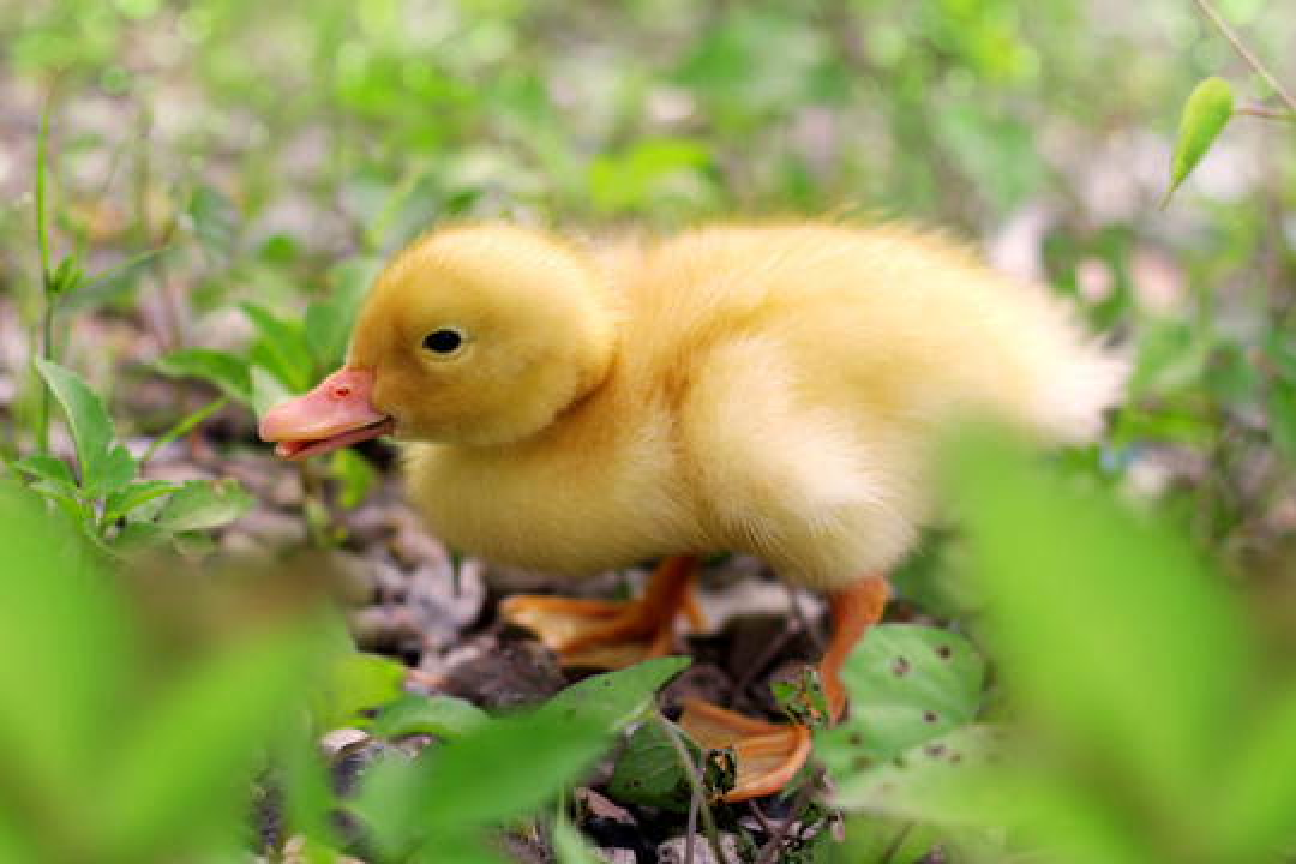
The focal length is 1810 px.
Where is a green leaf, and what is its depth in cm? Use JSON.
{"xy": [1102, 627], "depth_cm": 20.0}
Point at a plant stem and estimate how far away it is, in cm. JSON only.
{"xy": [46, 279], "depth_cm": 32.3}
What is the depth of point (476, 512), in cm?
34.7
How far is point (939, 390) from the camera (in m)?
0.340
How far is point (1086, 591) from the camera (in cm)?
20.0
